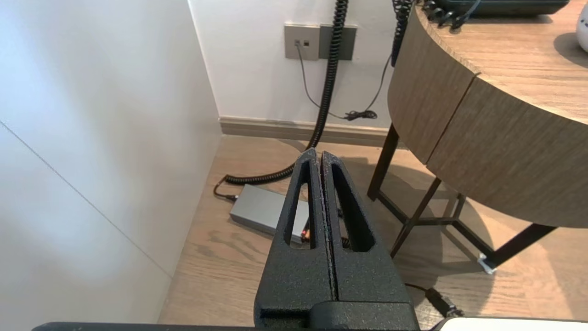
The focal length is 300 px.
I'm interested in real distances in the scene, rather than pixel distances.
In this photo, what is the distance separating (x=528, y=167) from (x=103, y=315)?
0.626 metres

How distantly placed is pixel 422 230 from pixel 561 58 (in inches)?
22.04

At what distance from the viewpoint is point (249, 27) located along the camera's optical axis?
2.312 ft

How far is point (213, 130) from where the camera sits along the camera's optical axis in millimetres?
909

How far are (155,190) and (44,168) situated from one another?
25.2cm

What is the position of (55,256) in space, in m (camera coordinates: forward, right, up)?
(0.385, -0.310, -0.112)

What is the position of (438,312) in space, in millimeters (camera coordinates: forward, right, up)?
(658, 319, -315)

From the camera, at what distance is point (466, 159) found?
348 millimetres

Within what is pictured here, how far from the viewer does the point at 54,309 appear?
39.1 centimetres

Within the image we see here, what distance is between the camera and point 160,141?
0.612 meters

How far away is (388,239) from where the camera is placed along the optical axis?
31.61 inches

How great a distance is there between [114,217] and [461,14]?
1.888 ft

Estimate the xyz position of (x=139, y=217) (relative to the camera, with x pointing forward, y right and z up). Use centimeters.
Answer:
(56.5, -29.2, -8.8)

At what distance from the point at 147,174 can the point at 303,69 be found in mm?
456

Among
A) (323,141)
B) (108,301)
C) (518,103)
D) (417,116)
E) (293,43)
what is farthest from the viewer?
(323,141)

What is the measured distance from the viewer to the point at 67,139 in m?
0.387

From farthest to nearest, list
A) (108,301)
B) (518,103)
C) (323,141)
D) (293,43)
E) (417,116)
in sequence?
1. (323,141)
2. (293,43)
3. (108,301)
4. (417,116)
5. (518,103)

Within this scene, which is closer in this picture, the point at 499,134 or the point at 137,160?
the point at 499,134

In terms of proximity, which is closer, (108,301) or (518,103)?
(518,103)

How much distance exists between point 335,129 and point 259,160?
0.840 feet

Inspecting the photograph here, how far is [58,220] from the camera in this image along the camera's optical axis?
384mm

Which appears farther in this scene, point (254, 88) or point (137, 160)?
point (254, 88)

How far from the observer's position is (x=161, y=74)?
0.593 metres
